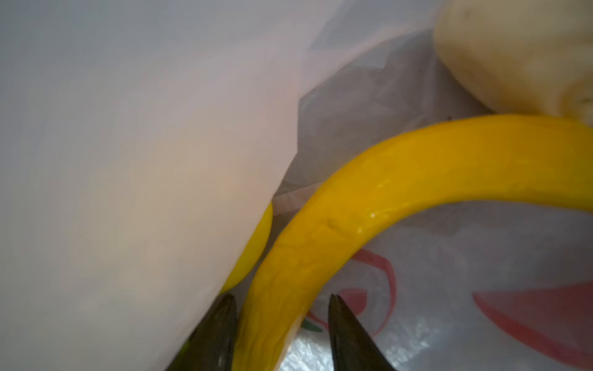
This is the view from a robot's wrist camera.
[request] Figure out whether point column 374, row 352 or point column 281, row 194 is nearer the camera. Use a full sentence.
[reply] Between point column 281, row 194 and point column 374, row 352, the one more in the foreground is point column 374, row 352.
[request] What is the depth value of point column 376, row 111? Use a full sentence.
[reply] Seen from the camera, point column 376, row 111 lies at a depth of 108 mm.
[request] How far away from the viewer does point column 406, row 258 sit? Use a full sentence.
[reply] Point column 406, row 258 lies at roughly 100 mm from the camera.
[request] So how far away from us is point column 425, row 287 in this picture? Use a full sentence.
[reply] The picture puts point column 425, row 287 at a depth of 98 mm.
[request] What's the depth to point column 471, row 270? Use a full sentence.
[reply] The camera is separated from point column 471, row 270 by 94 mm.
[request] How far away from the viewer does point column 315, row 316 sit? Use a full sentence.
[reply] The camera's distance to point column 315, row 316 comes out to 108 mm.
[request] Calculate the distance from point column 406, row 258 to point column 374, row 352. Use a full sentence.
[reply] Measured point to point, point column 406, row 258 and point column 374, row 352 are 53 mm apart.
